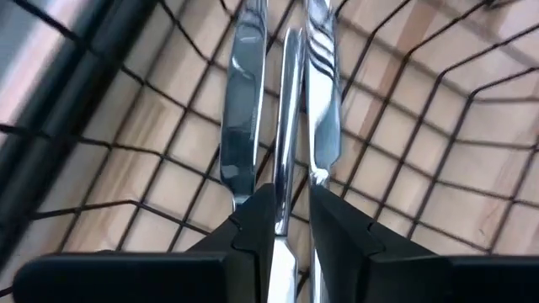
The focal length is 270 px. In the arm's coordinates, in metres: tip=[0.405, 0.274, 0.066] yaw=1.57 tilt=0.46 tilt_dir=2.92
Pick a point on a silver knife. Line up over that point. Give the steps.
Silver knife: pixel (244, 93)
Spot straight below the gripper: (283, 197)
Gap right in the picture: about -0.021 m
Gap up in the picture: about 0.053 m
Picture right, in the arm's axes = (cos(yaw), sin(yaw)) = (cos(1.57), sin(1.57)) = (0.001, 1.000)
Picture up, in the arm's axes = (-sin(yaw), cos(yaw)) = (-1.000, 0.001)
Move = gap right * picture right + gap up * picture up = -0.021 * (0.001, 1.000) + 0.053 * (-1.000, 0.001) = (-0.053, -0.021) m
New position = tip + move = (0.405, 0.274) + (-0.053, -0.021) = (0.352, 0.253) m
Length of the move = sqrt((-0.053)^2 + (-0.021)^2) = 0.057 m
Lined up before moving (within 0.02 m)? 0.057 >= 0.02, so no
